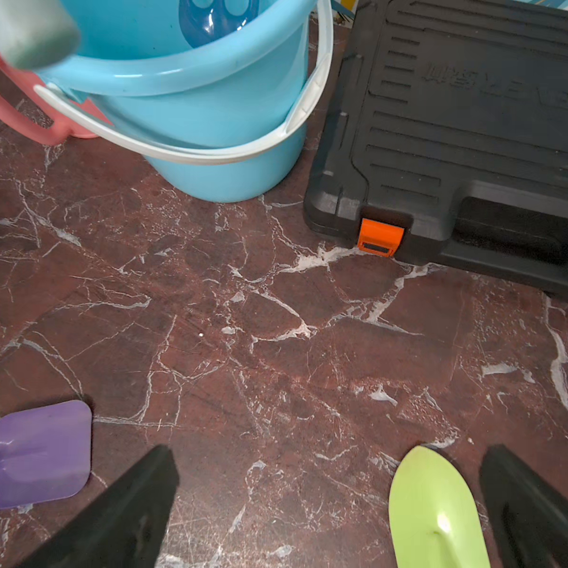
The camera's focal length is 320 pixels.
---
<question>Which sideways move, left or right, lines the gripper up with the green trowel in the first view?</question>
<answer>right</answer>
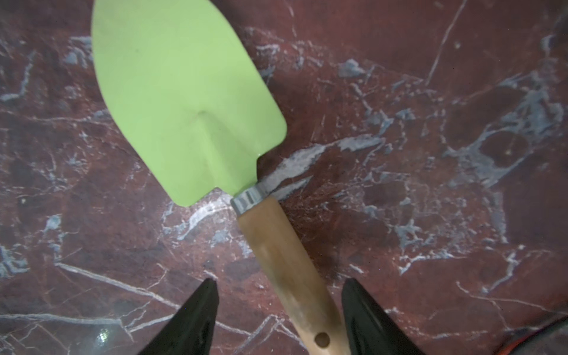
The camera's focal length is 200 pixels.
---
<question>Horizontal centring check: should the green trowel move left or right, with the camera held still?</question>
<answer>right</answer>
